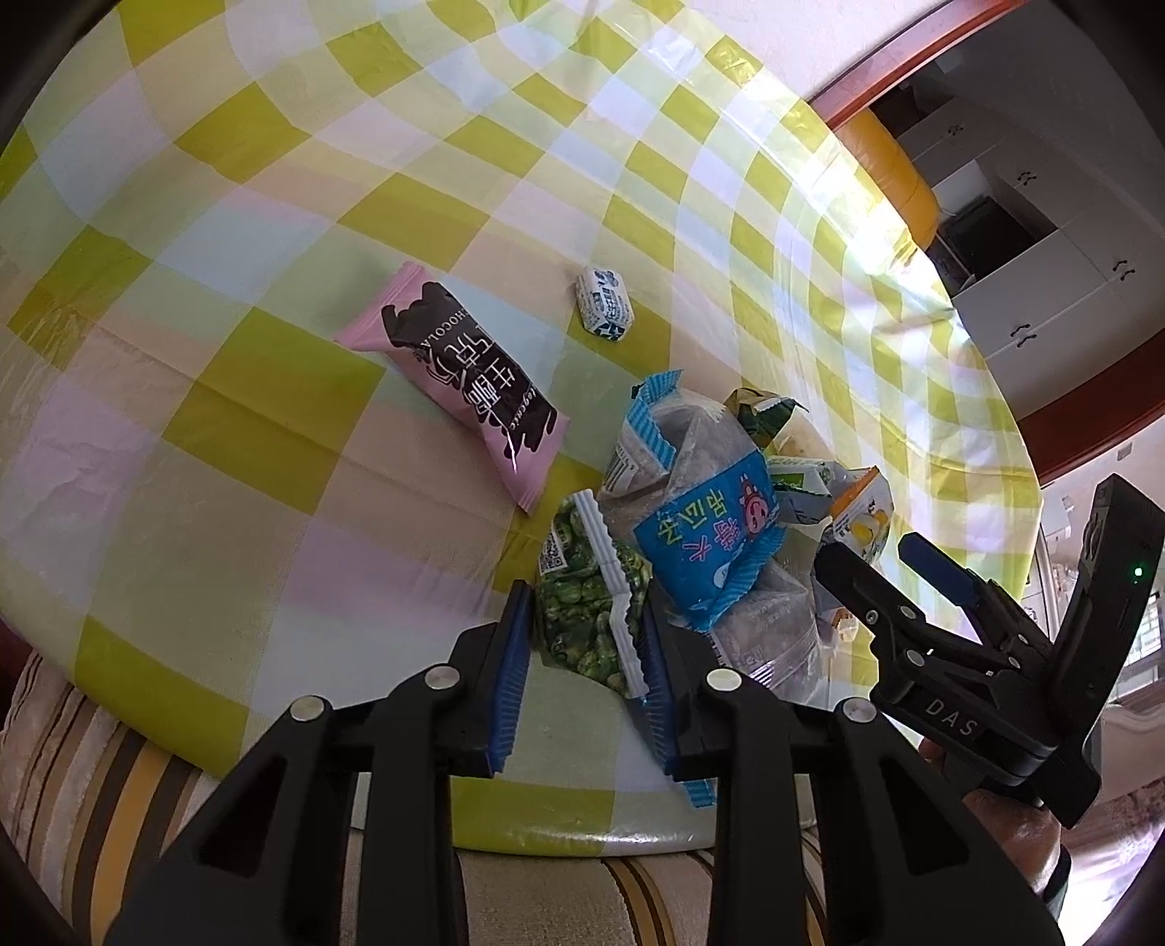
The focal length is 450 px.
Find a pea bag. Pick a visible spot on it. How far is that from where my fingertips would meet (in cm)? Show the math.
Where the fingertips would meet: pixel (583, 601), depth ≈ 13.1 cm
Pea bag: pixel (592, 579), depth ≈ 10.7 cm
Forward = object depth - fingertip depth = 10.7 - 13.1 = -2.4 cm
Right of the fingertips ≈ 0.2 cm
Down from the fingertips ≈ -1.2 cm
Total distance = √(forward² + right² + down²) = √((-2.4)² + 0.2² + (-1.2)²) = 2.7 cm
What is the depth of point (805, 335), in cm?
35.7
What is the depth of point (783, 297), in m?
0.356
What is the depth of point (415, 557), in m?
0.120
